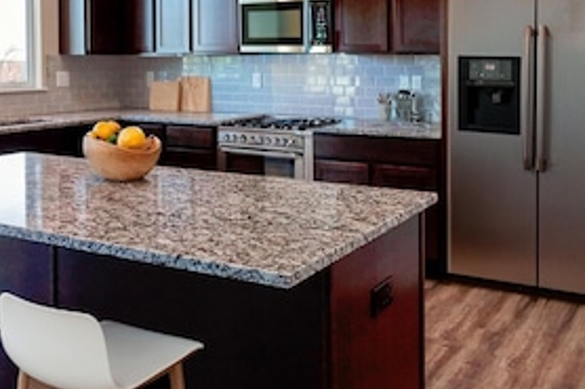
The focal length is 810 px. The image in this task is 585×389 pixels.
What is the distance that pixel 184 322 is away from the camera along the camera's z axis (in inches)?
85.4

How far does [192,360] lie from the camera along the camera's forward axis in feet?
7.08

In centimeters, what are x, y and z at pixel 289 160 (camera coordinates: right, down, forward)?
(-2, -22, 543)

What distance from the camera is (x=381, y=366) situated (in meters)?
2.28

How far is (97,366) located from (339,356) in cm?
58

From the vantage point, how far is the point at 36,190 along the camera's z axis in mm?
2701

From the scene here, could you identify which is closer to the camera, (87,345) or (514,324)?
(87,345)

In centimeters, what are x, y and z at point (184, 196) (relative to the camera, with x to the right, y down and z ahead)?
(-35, 1, 260)

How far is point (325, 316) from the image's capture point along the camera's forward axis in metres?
1.92

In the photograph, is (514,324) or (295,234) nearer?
(295,234)

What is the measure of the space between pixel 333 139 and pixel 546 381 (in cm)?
232

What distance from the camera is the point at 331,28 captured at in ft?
18.3

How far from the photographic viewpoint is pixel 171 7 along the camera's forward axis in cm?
632

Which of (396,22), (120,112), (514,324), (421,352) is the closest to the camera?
(421,352)

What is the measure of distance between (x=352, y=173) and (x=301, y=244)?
337 cm

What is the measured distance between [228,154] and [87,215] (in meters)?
3.41

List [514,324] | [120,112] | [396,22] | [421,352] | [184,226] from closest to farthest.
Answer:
[184,226] → [421,352] → [514,324] → [396,22] → [120,112]

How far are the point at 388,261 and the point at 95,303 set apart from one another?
85cm

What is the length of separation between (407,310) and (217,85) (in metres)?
4.42

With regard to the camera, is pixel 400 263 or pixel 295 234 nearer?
pixel 295 234

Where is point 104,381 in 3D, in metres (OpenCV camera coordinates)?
(-0.42, 0.42, 1.79)

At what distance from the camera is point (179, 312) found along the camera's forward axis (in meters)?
2.17

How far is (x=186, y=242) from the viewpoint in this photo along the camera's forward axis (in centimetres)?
192
